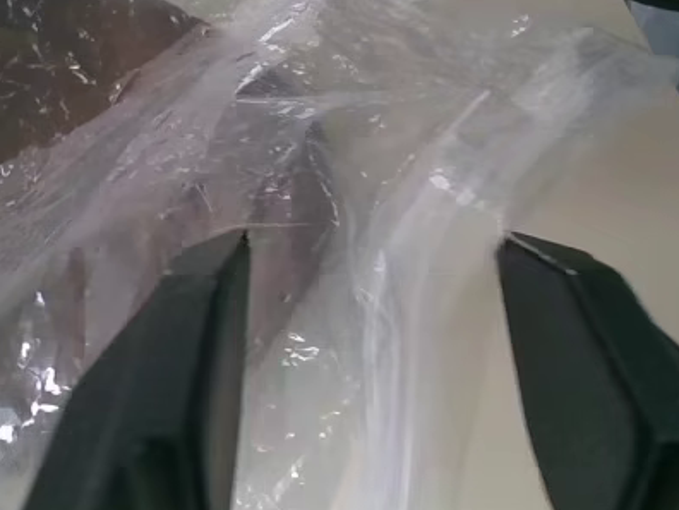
camera-nearest of the spot at [436, 483] and the spot at [558, 486]:
the spot at [558, 486]
depth excess of the spot at [348, 449] over the spot at [528, 253]:
2.9 inches
the spot at [554, 297] camera range:
3.3 inches
sensor-to-spot at [571, 287] distance:
3.2 inches
